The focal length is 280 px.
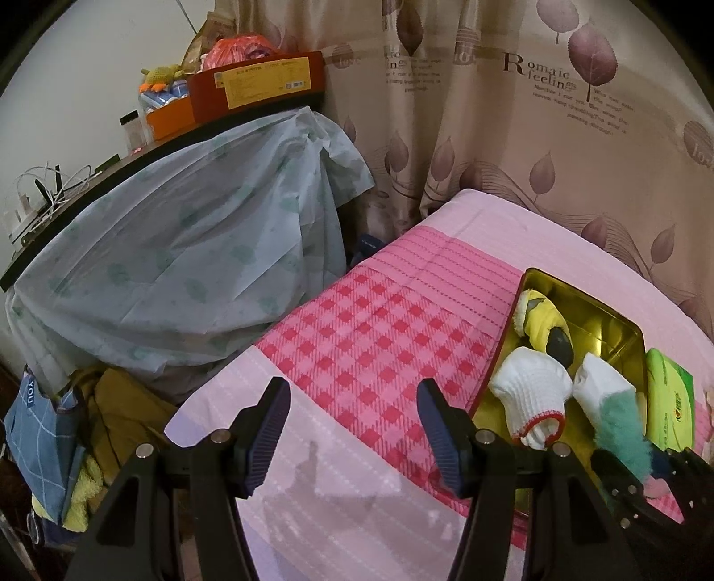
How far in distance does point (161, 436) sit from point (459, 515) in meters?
0.579

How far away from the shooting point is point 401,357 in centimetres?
24.5

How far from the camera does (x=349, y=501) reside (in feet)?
0.538

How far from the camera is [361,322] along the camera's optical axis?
27.7 cm

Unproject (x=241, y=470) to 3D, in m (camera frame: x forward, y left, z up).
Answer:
(0.064, 0.032, -0.047)

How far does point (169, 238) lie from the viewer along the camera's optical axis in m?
0.492

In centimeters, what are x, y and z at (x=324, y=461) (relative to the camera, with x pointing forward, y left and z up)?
(18.6, 2.2, -11.9)

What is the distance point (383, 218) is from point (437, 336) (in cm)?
57.5

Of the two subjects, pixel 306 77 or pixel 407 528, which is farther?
pixel 306 77

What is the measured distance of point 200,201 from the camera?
1.651 feet

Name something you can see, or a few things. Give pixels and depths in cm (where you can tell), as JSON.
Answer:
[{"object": "pale blue sheet", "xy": [179, 250], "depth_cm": 52.3}, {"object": "tray", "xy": [598, 322]}]

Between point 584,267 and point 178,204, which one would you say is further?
point 178,204

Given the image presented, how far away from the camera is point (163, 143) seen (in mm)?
396

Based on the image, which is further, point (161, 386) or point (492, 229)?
point (161, 386)

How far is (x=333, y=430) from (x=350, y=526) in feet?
0.264

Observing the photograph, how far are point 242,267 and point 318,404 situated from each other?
0.516 metres

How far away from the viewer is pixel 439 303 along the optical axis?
28.8 centimetres

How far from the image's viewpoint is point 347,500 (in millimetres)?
164
